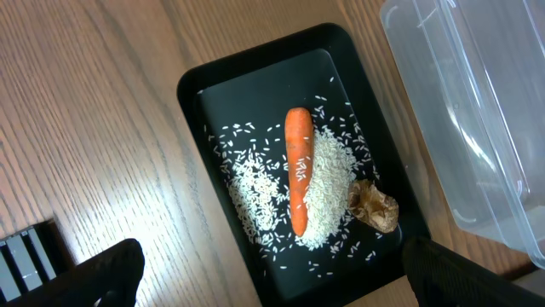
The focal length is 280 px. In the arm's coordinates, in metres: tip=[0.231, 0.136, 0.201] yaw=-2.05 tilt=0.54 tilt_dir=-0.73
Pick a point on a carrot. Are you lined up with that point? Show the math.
Carrot: pixel (300, 130)
Going straight down, the gripper lands at: (244, 196)
Offset right in the image: about 0.056 m
Offset up in the image: about 0.071 m
Image right, in the arm's axes = (cos(yaw), sin(yaw)) = (cos(-2.05), sin(-2.05)) = (-0.461, -0.887)
Image up, in the arm's axes = (-sin(yaw), cos(yaw)) = (0.887, -0.461)
Move = offset right * image right + offset up * image up = 0.056 * (-0.461, -0.887) + 0.071 * (0.887, -0.461) = (0.037, -0.082) m
Target = tip + move = (0.231, 0.136) + (0.037, -0.082) = (0.268, 0.054) m
Length of the move = sqrt(0.037^2 + (-0.082)^2) = 0.090 m
Lined up (within 0.02 m)? 0.090 >= 0.02, so no
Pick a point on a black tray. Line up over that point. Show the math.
Black tray: pixel (241, 89)
Going straight down, the gripper lands at: (244, 196)
Offset right in the image: about -0.006 m
Offset up in the image: about 0.118 m
Image right, in the arm's axes = (cos(yaw), sin(yaw)) = (cos(-2.05), sin(-2.05)) = (-0.461, -0.887)
Image up, in the arm's axes = (-sin(yaw), cos(yaw)) = (0.887, -0.461)
Move = offset right * image right + offset up * image up = -0.006 * (-0.461, -0.887) + 0.118 * (0.887, -0.461) = (0.107, -0.049) m
Target = tip + move = (0.231, 0.136) + (0.107, -0.049) = (0.338, 0.087) m
Length of the move = sqrt(0.107^2 + (-0.049)^2) = 0.118 m
Lined up before moving (within 0.02 m)? 0.118 >= 0.02, so no
